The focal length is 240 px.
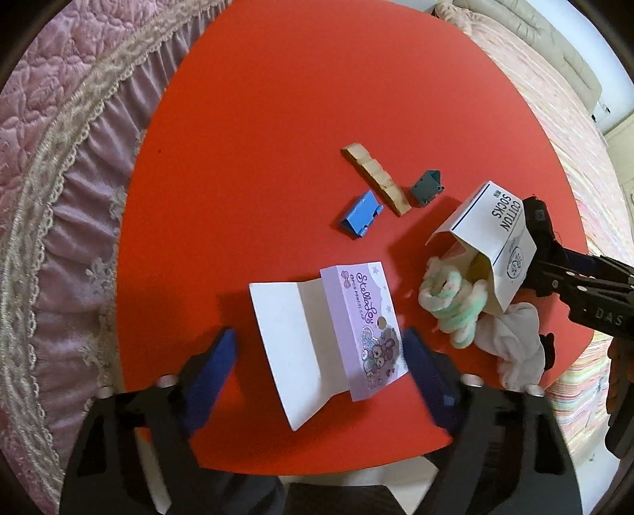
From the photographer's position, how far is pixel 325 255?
134 mm

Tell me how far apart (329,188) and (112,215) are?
0.234 m

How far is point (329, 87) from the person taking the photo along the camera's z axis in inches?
6.43

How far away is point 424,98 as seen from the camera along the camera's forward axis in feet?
0.583

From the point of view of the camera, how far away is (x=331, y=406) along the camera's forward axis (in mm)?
118

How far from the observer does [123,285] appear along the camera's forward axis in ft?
0.375

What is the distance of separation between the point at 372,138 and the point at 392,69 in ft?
0.406

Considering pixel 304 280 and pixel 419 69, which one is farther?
pixel 419 69

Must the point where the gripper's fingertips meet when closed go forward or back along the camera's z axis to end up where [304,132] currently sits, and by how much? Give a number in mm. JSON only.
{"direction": "forward", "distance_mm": 19}

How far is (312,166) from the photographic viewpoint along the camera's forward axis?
0.144 m

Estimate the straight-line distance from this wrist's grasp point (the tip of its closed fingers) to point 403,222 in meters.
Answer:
0.084

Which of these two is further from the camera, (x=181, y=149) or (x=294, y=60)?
(x=294, y=60)

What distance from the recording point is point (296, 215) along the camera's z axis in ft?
0.447

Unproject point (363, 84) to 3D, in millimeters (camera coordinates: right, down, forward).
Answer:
(39, -163, 170)

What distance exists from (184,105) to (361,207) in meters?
0.167

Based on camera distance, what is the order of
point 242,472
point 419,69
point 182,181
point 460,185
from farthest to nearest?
point 419,69 → point 460,185 → point 182,181 → point 242,472

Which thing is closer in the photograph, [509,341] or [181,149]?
[509,341]

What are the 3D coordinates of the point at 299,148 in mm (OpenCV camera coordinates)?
(-13, -79, 146)

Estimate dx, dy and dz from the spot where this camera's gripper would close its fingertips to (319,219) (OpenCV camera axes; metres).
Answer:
(0.000, -0.063, 0.007)

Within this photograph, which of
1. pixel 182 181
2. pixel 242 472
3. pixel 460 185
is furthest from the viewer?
pixel 460 185

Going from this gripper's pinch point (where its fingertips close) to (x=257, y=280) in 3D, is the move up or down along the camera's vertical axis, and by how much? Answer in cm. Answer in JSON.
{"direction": "up", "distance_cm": 2.8}

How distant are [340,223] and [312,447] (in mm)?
130

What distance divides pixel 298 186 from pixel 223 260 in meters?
0.061

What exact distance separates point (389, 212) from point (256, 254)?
8.3 centimetres

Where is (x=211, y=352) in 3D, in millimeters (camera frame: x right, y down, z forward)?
(-45, 35, 90)

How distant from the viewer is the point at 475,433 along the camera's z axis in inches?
1.83

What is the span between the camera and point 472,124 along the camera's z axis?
0.597ft
